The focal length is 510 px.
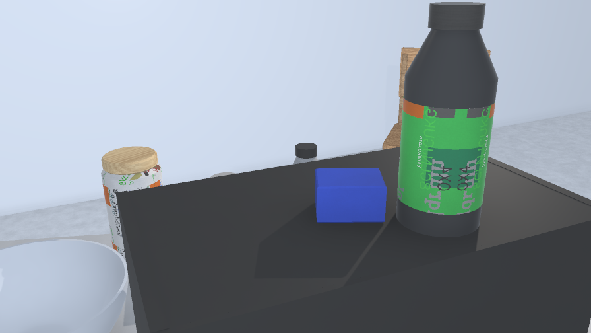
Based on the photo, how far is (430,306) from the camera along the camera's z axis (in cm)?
29.0

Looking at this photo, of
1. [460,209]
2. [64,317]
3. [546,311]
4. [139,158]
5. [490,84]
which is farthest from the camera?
[139,158]

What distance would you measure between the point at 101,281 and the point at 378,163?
1.105ft

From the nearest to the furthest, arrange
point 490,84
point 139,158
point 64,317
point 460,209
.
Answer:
1. point 490,84
2. point 460,209
3. point 64,317
4. point 139,158

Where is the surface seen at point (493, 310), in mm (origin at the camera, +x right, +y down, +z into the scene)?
(123, 89, 314)

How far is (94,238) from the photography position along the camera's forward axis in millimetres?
729

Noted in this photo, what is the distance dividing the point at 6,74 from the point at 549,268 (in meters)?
2.794

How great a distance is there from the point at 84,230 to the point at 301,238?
252.3 centimetres

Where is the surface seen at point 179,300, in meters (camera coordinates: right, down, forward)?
(-0.057, 0.066, 0.250)

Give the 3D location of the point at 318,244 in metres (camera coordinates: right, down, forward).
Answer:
(0.013, 0.046, 0.299)

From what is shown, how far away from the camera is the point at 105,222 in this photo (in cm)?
266.0

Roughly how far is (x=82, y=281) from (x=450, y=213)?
436 mm

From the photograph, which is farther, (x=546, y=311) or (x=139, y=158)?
(x=139, y=158)

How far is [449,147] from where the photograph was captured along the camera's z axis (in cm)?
28.6

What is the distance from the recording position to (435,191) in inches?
11.69

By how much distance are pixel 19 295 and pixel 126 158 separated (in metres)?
0.188

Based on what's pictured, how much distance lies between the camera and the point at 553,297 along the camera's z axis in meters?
0.335

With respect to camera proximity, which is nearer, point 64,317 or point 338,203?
point 338,203

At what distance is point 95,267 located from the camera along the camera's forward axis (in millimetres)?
565

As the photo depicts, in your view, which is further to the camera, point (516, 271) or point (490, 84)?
point (516, 271)

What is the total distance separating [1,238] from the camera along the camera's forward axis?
2513 mm

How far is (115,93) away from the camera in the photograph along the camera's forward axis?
2.799m

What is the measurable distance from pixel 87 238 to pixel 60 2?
2.221 meters
